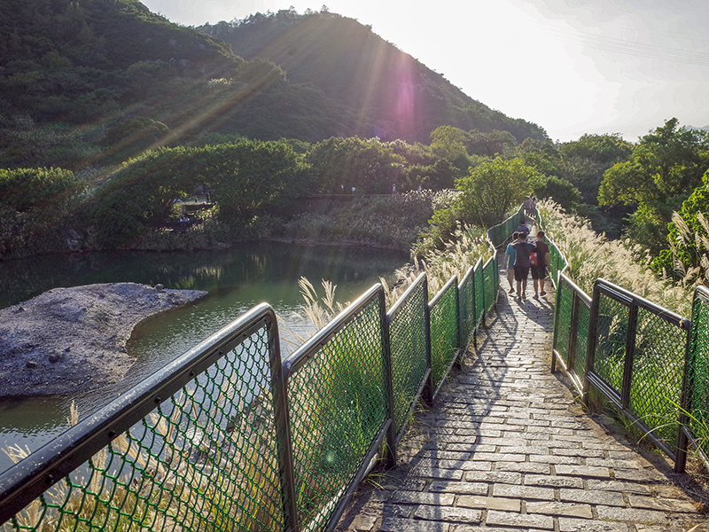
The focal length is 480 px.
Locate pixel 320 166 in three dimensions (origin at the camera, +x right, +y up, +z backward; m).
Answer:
(-3.14, 9.17, -44.44)

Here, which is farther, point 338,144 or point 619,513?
point 338,144

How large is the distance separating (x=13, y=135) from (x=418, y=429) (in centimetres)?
5887

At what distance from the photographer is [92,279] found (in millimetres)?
28156

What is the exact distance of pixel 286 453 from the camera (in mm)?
2084

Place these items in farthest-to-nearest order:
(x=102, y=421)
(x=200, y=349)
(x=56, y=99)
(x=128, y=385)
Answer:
(x=56, y=99), (x=128, y=385), (x=200, y=349), (x=102, y=421)

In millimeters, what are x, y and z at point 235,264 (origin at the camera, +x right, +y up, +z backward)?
(-7783, 87, -31562)

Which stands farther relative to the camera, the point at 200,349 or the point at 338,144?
the point at 338,144

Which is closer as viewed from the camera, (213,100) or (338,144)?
(338,144)

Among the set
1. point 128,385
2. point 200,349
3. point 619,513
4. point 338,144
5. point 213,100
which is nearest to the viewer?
point 200,349

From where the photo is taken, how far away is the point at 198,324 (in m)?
19.1

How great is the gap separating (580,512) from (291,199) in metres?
41.1

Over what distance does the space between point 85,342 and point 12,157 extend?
1601 inches

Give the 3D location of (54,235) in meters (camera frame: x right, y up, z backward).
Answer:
(-22.50, 2.29, -36.25)

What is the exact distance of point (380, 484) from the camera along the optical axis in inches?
126

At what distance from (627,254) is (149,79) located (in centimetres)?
8095

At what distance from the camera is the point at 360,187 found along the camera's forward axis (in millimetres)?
44250

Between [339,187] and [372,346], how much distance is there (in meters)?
41.8

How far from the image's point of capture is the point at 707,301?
2631 millimetres

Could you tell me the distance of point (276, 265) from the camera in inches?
1209

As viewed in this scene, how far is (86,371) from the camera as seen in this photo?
14.3 m

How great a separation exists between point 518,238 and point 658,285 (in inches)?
131

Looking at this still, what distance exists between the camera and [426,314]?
4551mm
